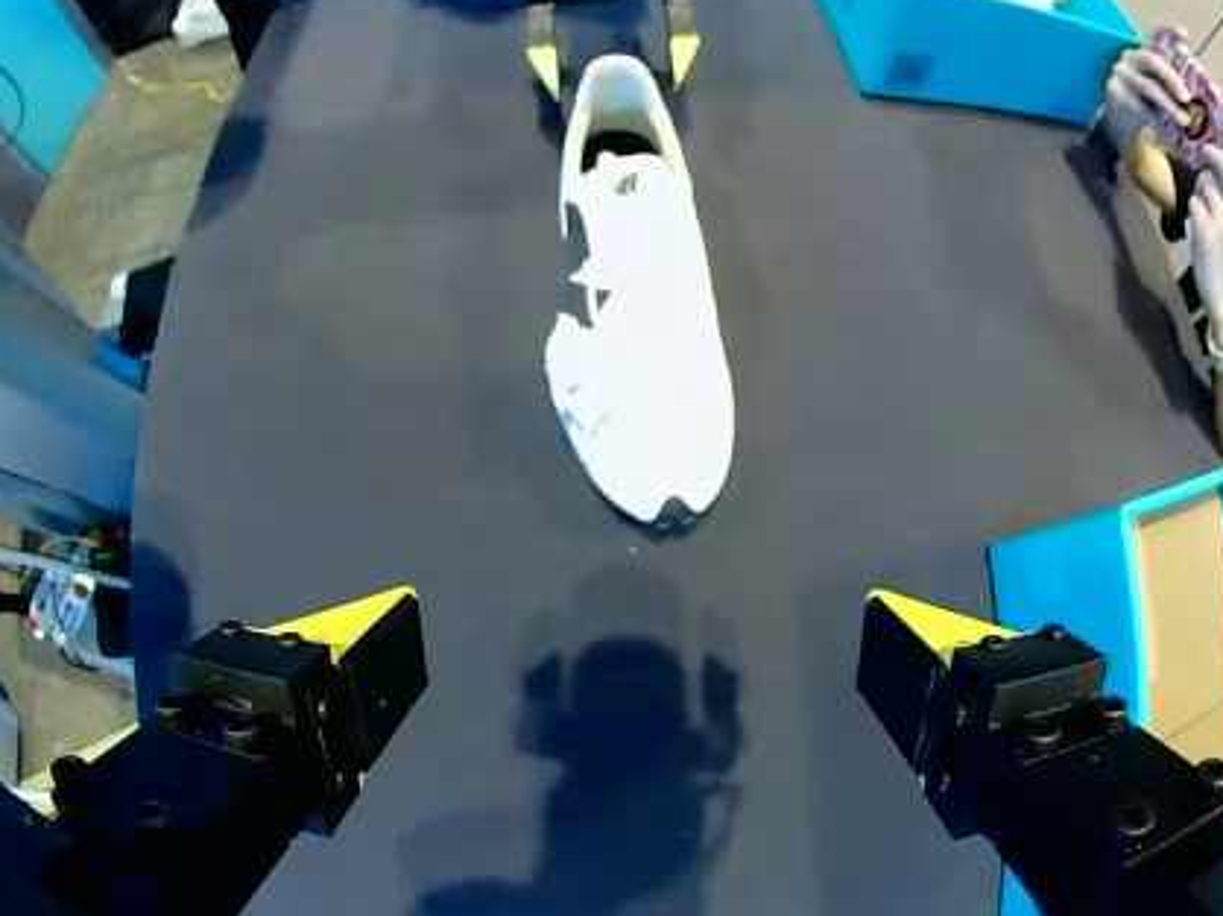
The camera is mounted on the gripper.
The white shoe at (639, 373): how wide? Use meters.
Just about 0.092 meters.
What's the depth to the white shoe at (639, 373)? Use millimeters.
Around 329 millimeters.
